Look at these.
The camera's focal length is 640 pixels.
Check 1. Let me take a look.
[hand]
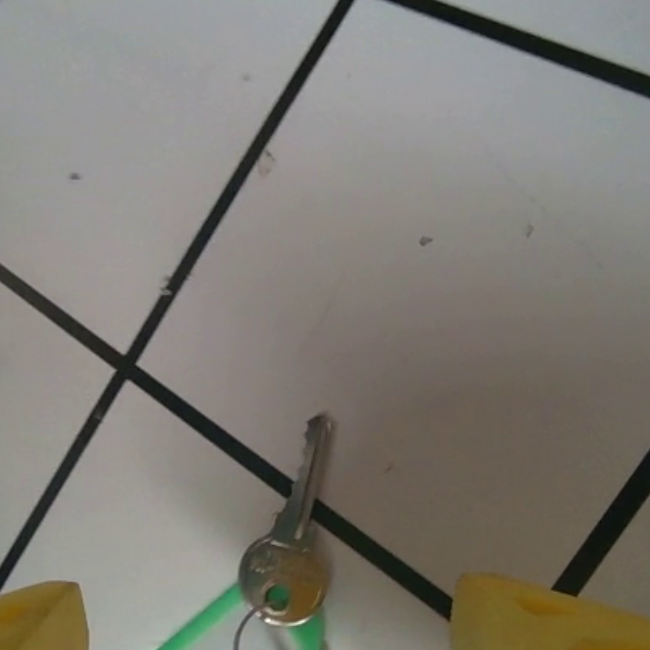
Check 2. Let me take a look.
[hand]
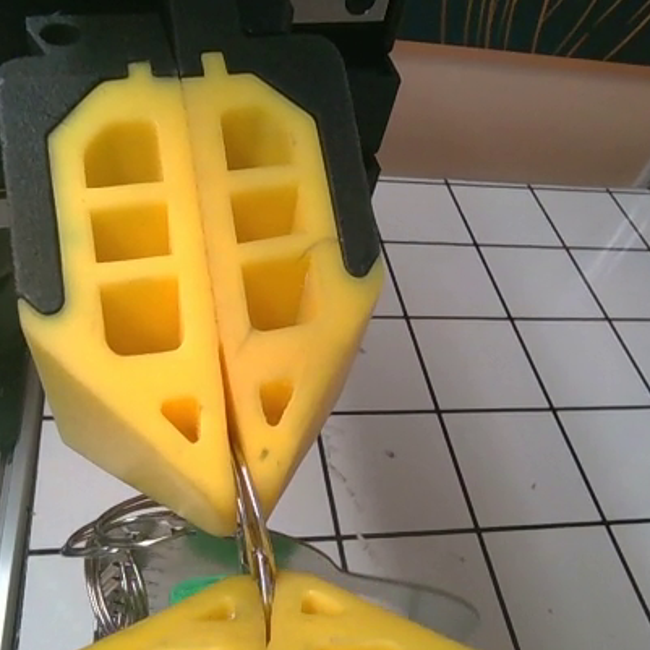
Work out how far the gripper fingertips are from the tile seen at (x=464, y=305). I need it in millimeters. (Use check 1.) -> 69 mm
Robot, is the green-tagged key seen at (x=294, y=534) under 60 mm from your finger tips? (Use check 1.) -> yes
